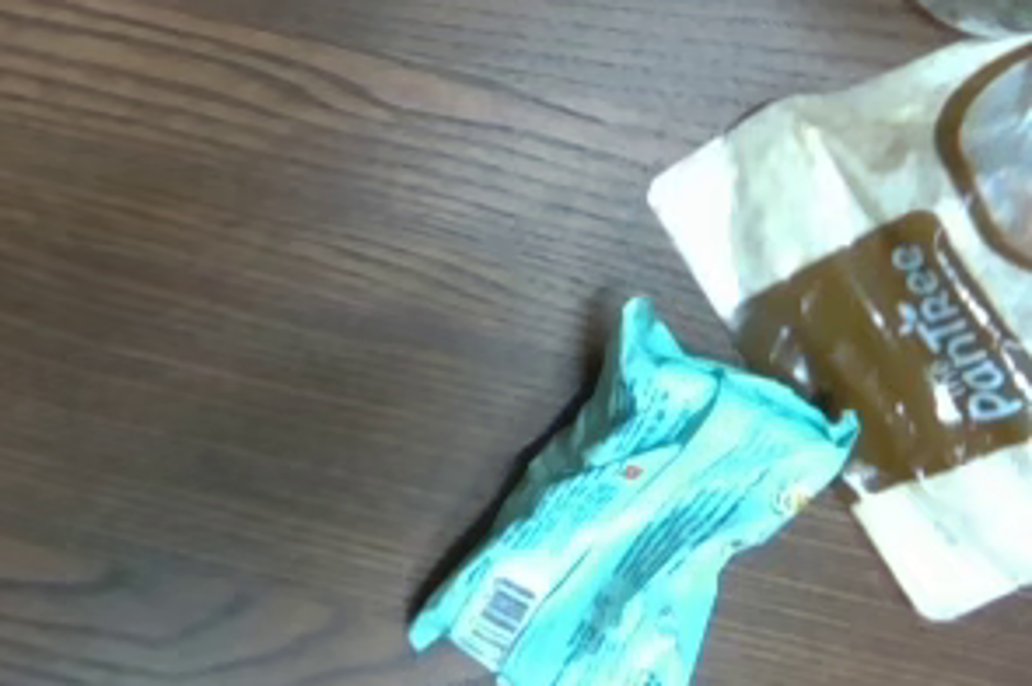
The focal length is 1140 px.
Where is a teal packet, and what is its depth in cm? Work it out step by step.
Location: (701, 453)
Opposite edges: (528, 466), (715, 583)
Apparent size = sqrt((715 - 528)^2 + (583 - 466)^2) = 221 px
True size: about 6.1 cm
Depth = focal length * true size / apparent size = 1140 * 6.1 / 221 = 31.5 cm
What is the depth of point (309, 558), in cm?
34.2
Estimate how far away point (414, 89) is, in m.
0.325
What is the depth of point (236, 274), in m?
0.331
